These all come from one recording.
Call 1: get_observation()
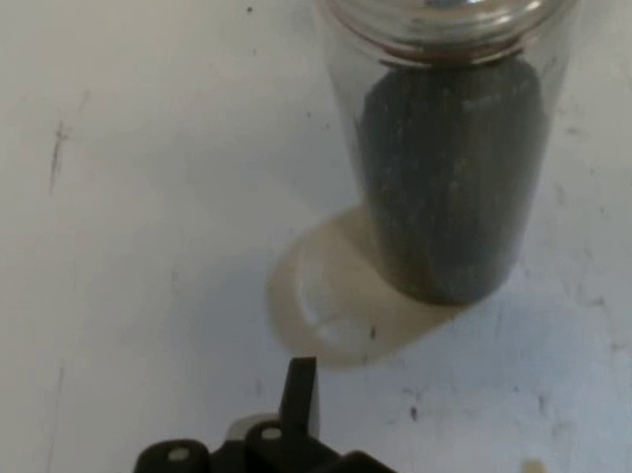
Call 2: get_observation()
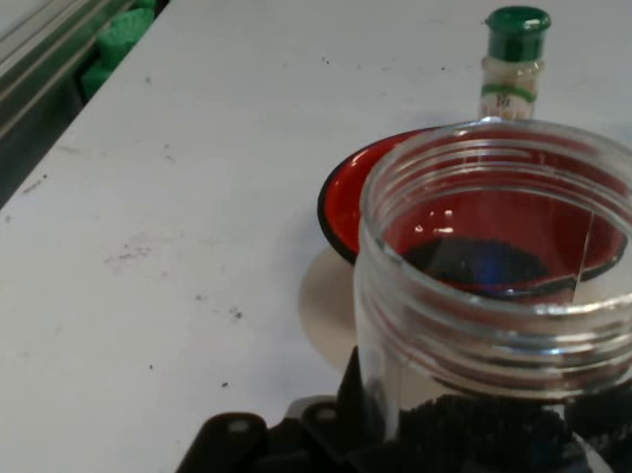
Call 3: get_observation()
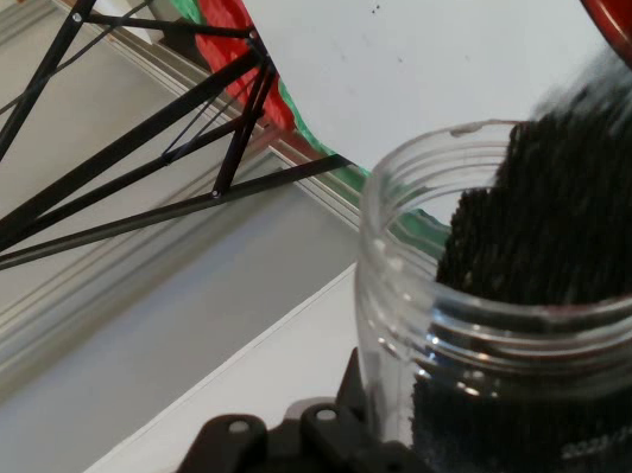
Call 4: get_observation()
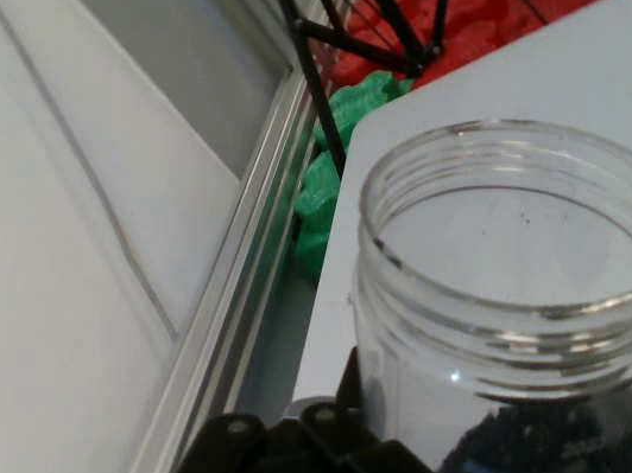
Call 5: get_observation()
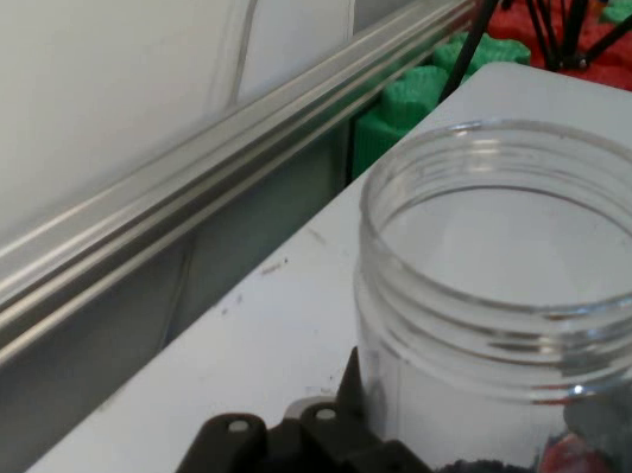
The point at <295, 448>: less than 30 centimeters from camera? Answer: Yes
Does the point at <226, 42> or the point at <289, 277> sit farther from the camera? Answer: The point at <226, 42>
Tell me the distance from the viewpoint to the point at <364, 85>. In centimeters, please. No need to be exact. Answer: About 89 centimeters
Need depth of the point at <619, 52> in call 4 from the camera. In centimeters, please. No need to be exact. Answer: About 62 centimeters
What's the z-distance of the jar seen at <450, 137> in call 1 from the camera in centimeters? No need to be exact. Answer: About 19 centimeters
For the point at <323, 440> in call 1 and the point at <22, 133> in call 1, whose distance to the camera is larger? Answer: The point at <22, 133> in call 1
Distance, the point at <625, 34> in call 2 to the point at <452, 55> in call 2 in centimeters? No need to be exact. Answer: About 16 centimeters
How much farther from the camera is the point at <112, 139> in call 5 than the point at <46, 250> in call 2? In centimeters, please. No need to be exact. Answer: 20 centimeters
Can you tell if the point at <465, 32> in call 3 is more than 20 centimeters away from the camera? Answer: Yes
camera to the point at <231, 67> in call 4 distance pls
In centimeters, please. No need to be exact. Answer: About 104 centimeters
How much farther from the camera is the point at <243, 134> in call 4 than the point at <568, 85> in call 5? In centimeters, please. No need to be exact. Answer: 21 centimeters
